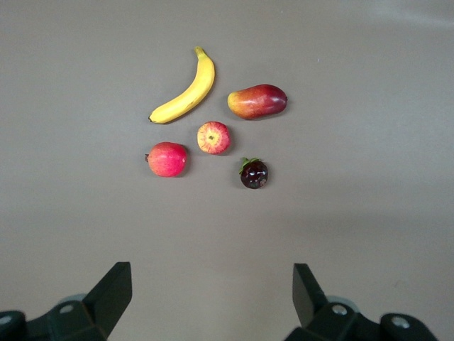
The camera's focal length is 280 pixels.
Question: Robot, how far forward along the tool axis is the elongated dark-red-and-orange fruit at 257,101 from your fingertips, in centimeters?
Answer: 40.2 centimeters more.

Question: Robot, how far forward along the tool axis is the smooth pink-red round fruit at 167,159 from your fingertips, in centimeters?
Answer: 40.6 centimeters more.

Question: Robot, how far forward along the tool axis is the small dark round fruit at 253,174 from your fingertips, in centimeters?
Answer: 40.7 centimeters more.

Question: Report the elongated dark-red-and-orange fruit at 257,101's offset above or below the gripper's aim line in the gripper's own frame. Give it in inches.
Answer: Go 6.8 inches up.

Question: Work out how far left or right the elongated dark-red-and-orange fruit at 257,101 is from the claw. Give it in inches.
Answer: About 2.6 inches right.

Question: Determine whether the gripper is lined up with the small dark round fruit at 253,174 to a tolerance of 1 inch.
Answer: No

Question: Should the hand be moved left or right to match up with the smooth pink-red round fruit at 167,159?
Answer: Hmm, left.

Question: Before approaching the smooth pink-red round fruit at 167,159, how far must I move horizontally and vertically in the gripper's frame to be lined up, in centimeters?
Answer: It's 11.6 centimeters left and 5.6 centimeters up.

